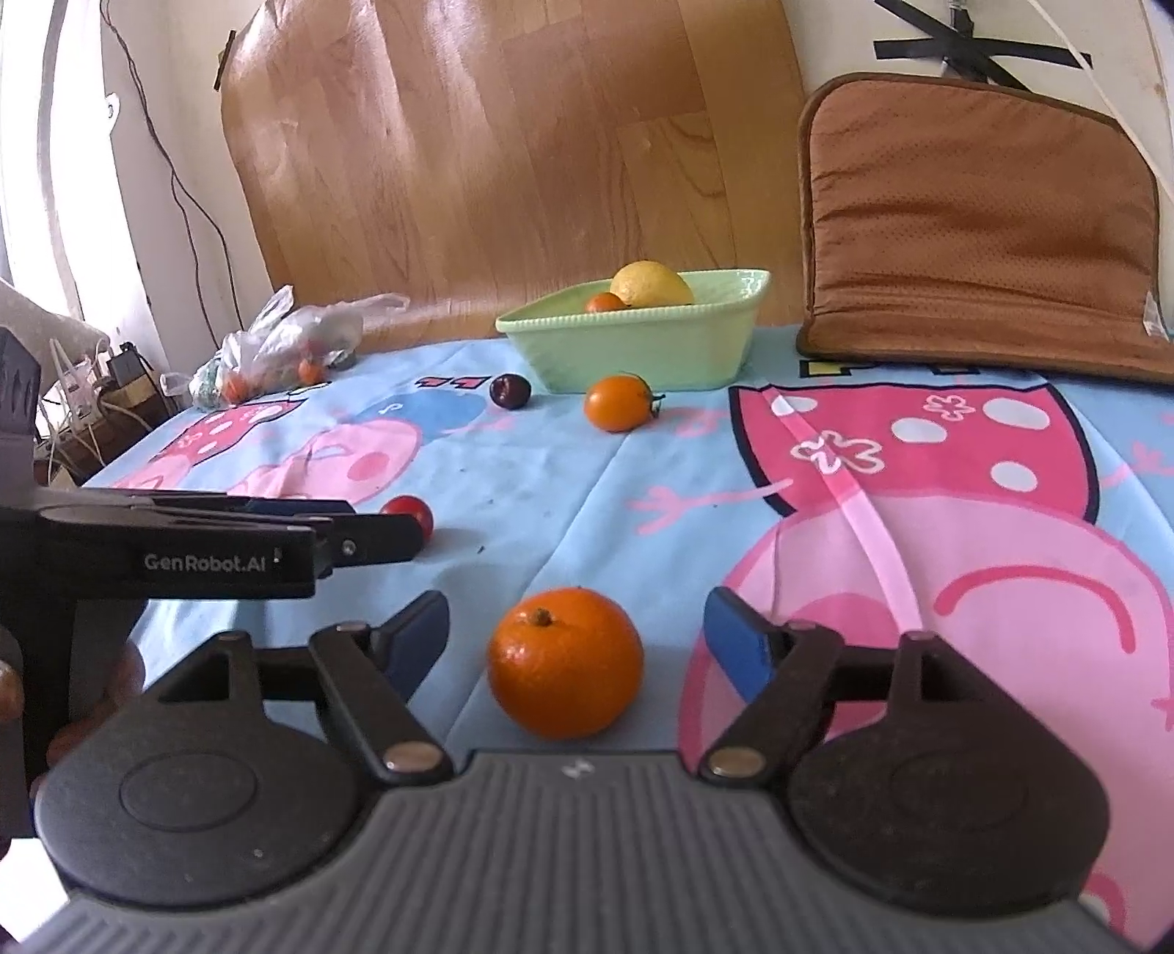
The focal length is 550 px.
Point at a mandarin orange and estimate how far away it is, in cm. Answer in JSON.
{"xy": [566, 663], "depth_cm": 12.3}
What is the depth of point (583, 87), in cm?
41.9
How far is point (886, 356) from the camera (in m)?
0.30
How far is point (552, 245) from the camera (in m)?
0.54
